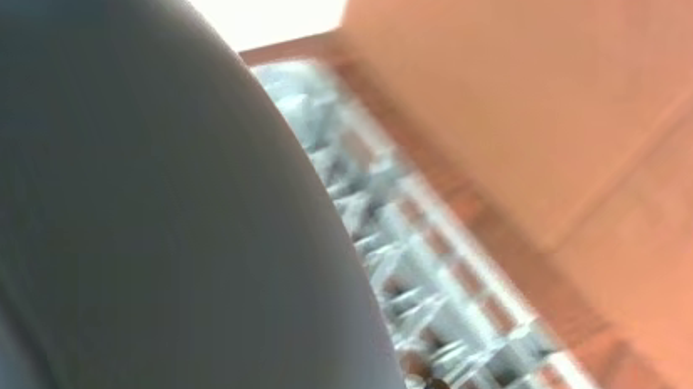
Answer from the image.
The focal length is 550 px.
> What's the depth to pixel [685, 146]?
460 mm.
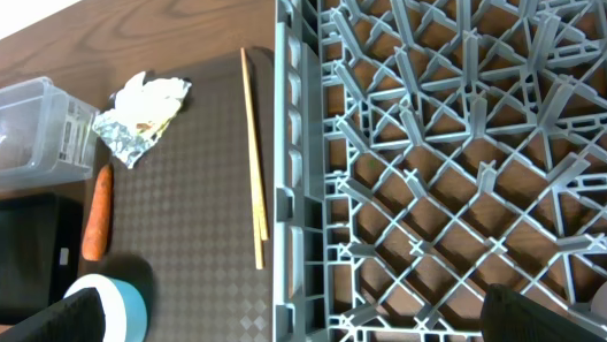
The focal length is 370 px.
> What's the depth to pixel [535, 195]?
317 mm.
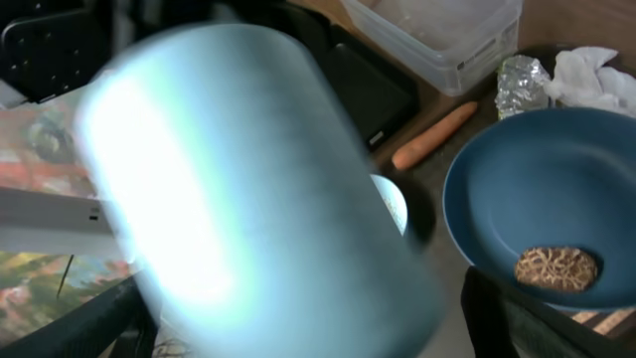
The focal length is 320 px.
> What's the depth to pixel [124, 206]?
69 mm.
